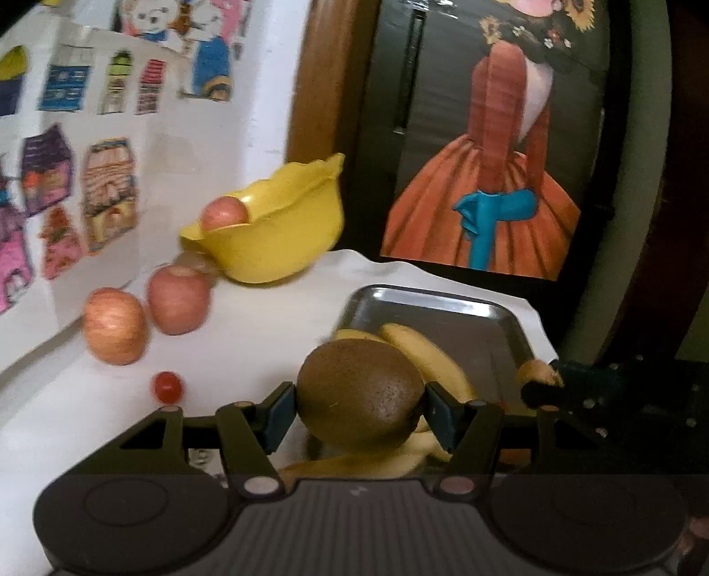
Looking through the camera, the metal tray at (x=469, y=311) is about 40.7 centimeters away.
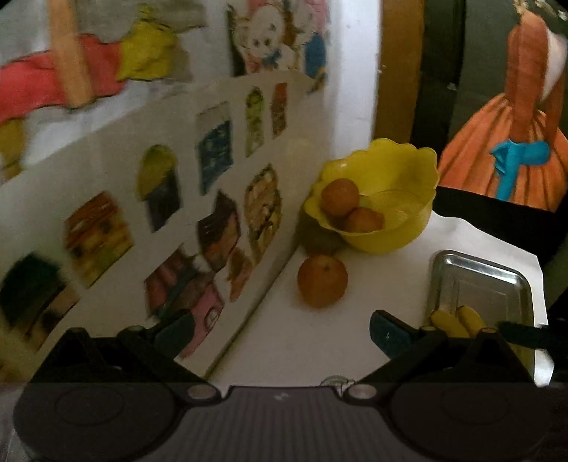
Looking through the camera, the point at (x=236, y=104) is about 22.5 centimeters away.
